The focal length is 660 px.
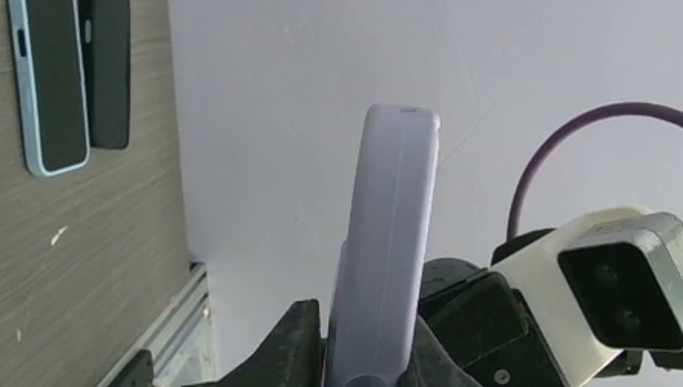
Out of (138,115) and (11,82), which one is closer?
(11,82)

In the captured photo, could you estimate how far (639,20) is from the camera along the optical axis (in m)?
0.753

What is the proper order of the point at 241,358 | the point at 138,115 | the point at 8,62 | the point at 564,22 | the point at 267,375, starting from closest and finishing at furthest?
the point at 267,375 < the point at 8,62 < the point at 138,115 < the point at 564,22 < the point at 241,358

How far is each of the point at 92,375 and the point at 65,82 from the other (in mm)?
264

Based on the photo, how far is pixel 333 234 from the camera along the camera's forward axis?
2.834 feet

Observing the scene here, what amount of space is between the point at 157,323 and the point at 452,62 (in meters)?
0.456

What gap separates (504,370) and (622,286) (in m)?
0.051

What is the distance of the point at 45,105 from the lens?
508 mm

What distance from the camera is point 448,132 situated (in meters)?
0.811

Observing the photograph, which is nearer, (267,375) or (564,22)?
(267,375)

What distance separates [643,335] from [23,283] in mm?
441

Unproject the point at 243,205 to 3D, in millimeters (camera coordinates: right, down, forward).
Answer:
(-126, 16, 866)

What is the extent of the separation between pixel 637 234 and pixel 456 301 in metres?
0.065

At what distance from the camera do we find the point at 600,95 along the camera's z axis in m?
0.779

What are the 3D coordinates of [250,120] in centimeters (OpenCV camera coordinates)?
(-11.1, -8.9, 83.4)

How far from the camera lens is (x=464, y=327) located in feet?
0.725

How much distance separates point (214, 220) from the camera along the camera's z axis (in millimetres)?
876

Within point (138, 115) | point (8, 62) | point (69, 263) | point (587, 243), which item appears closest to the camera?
point (587, 243)

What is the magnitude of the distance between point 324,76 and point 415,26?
12.2cm

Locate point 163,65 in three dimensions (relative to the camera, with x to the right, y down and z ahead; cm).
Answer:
(-20.1, -14.4, 76.4)

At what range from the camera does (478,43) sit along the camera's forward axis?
78.0cm

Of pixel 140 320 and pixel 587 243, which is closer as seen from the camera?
pixel 587 243

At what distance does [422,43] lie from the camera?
78.7cm
